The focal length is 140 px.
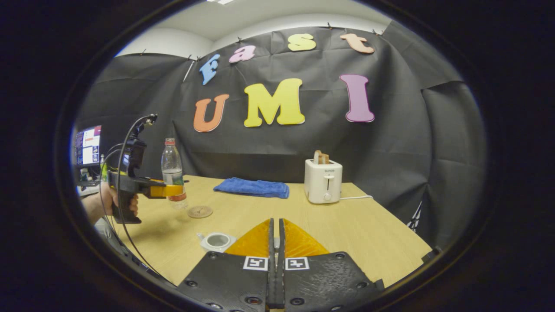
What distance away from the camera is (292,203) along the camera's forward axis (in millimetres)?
505

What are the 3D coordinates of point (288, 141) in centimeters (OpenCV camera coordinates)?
(5.1, -10.3, 70.0)

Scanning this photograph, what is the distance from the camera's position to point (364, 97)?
1.670 feet

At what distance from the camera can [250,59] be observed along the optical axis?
72.2 cm

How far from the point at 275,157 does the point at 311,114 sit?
1.033ft

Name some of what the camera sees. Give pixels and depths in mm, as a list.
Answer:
- toaster (323, 180): 460 mm

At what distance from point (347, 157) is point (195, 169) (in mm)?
986

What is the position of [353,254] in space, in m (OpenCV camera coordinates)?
(0.156, 0.226, 0.191)

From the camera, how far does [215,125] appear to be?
2.666ft

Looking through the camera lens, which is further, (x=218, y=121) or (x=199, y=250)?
(x=218, y=121)

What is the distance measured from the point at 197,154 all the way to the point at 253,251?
3.149 feet

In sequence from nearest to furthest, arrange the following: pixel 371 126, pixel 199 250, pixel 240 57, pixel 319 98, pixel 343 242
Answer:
pixel 199 250, pixel 343 242, pixel 371 126, pixel 319 98, pixel 240 57

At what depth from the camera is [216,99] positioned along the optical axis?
0.812m

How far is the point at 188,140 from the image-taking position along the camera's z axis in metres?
0.852

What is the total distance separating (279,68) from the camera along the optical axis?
0.670 metres

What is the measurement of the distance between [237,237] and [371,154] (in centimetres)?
68.2

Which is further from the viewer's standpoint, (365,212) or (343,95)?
(343,95)

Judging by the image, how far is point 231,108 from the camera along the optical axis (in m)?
0.779
